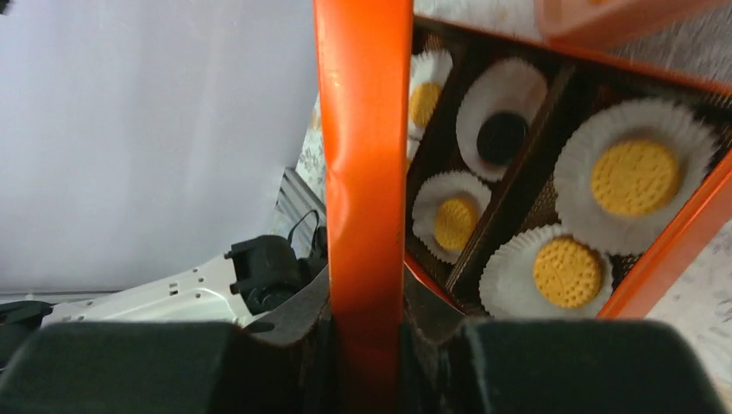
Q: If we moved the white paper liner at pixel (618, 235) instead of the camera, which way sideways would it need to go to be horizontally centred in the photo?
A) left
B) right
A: A
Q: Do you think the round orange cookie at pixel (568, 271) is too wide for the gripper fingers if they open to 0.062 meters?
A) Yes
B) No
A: B
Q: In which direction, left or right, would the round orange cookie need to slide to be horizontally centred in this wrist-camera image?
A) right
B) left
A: B
